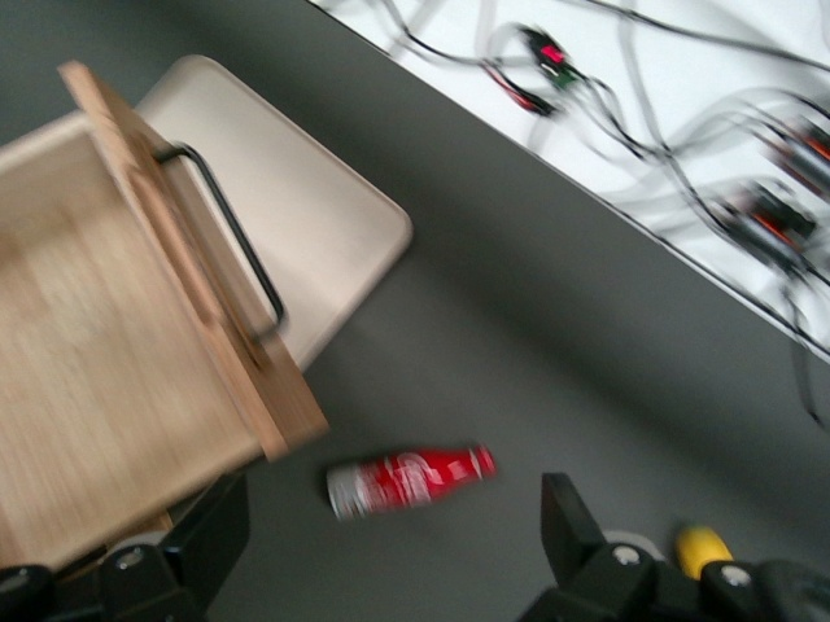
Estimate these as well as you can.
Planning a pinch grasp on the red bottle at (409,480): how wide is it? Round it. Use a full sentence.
The estimated width of the red bottle at (409,480) is 6 cm.

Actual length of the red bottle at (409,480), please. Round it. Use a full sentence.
A ruler laid along the red bottle at (409,480) would read about 20 cm.

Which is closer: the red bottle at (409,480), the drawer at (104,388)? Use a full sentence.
In the comparison between the red bottle at (409,480) and the drawer at (104,388), the closer to the camera is the drawer.

